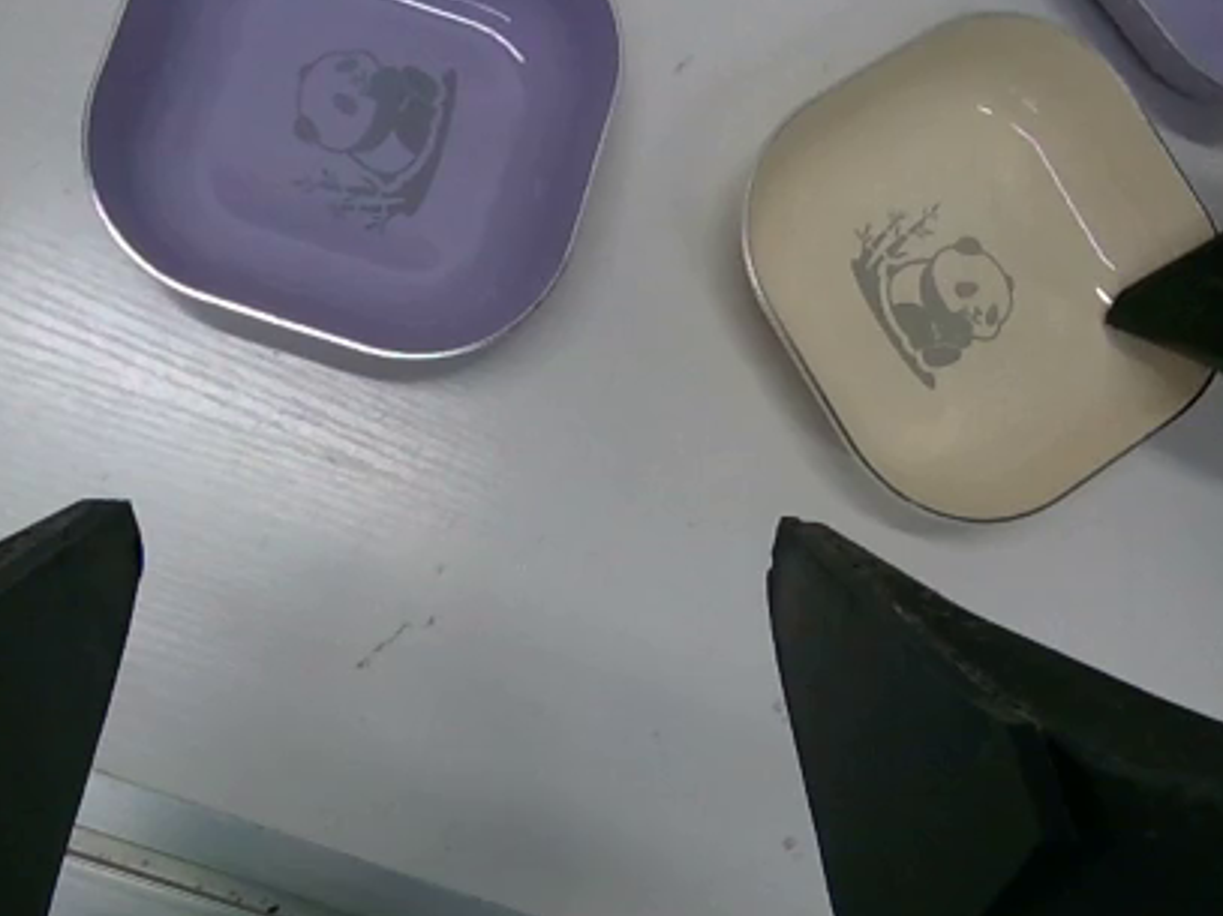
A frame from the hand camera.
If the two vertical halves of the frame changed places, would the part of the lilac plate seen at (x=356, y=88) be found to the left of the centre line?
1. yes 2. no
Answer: 2
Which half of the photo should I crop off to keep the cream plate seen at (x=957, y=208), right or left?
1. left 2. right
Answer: 1
